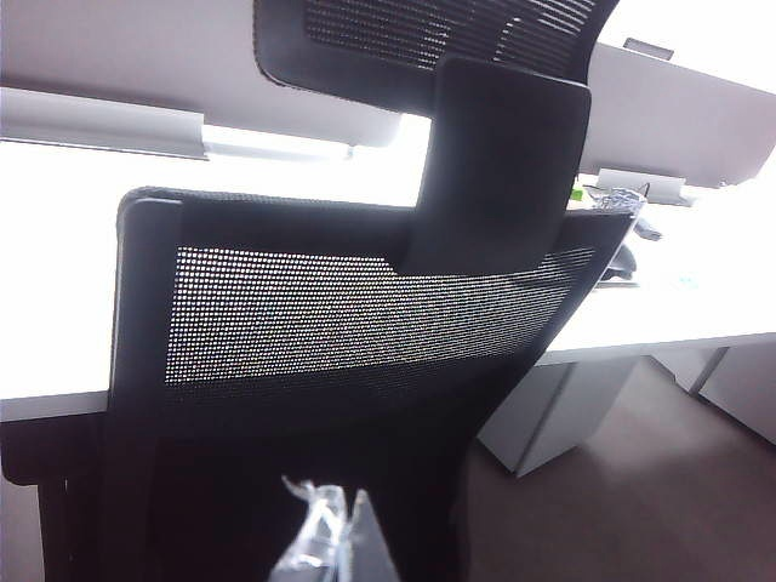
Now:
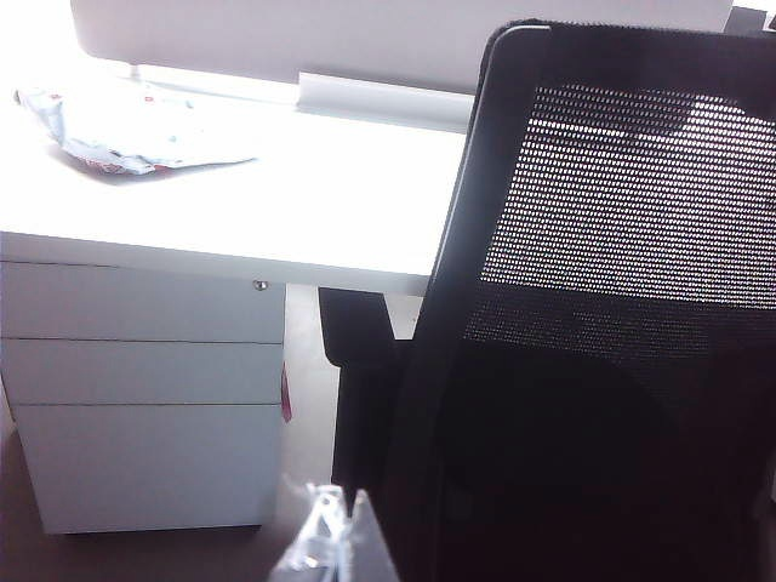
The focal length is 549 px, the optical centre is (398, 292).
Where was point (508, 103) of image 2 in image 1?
[151, 252]
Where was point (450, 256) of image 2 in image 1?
[125, 375]
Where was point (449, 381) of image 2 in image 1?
[156, 466]
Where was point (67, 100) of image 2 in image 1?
out of view
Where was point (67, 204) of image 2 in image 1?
out of view
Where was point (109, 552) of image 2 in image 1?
out of view
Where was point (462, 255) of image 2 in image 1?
[138, 373]
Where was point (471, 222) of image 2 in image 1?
[140, 346]
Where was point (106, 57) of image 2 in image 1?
out of view
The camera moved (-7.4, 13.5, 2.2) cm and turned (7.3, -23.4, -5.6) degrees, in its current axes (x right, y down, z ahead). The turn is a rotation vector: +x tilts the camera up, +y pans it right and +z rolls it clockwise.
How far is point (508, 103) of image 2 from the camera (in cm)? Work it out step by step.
Same point in image 1: (151, 252)
Lens distortion: small
Without the rotation = (151, 252) rotated by (-7.3, 23.4, 5.6) degrees = (392, 312)
Disparity in y = 312 - 103 = 209 px
Pixels from centre = 312 - 292 = 20 px
Depth = (focal length · move down - pixels from centre · move ahead) / disparity = (549 · 13.5 - 20 · 2.2) / 209 = (7411.5 - 44) / 209 = 7367.5 / 209 = 35.3 cm
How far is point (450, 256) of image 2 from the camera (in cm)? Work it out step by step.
Same point in image 1: (125, 375)
Lens distortion: small
Without the rotation = (125, 375) rotated by (-7.3, 23.4, 5.6) degrees = (356, 421)
Disparity in y = 421 - 256 = 165 px
Pixels from centre = 421 - 292 = 129 px
Depth = (focal length · move down - pixels from centre · move ahead) / disparity = (549 · 13.5 - 129 · 2.2) / 165 = (7411.5 - 283.8) / 165 = 7127.7 / 165 = 43.2 cm
